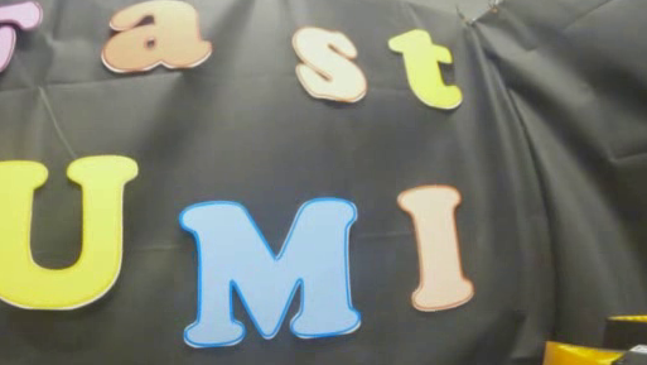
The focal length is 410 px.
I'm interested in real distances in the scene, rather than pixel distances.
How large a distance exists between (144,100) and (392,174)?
0.61m

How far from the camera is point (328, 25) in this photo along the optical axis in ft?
3.42

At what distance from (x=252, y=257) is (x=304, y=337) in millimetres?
224

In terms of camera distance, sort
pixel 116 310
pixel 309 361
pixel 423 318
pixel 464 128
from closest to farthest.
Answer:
pixel 116 310 → pixel 309 361 → pixel 423 318 → pixel 464 128

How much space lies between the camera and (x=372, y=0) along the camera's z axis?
1.15m

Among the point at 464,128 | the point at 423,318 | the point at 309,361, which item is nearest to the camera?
the point at 309,361

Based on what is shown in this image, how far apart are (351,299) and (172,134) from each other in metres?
0.56

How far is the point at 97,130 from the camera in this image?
74.2 centimetres

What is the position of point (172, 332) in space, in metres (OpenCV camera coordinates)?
(-0.277, 0.329, 0.683)

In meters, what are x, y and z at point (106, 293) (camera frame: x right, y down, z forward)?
(-0.401, 0.239, 0.651)

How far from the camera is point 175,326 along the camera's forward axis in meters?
0.69

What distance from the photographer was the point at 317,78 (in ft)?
3.19

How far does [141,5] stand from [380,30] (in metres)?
0.66

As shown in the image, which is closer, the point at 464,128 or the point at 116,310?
the point at 116,310

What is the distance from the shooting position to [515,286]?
1.07 meters

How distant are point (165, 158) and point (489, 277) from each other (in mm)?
902

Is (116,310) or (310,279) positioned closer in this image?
(116,310)

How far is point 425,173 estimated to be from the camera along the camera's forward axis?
103.8 cm

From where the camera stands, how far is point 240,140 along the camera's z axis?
2.820ft

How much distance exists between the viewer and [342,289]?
33.48 inches

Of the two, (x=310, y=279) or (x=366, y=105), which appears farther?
(x=366, y=105)

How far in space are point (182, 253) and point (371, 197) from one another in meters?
0.46

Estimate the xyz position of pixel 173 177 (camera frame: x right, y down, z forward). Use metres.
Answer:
(-0.303, -0.015, 0.780)
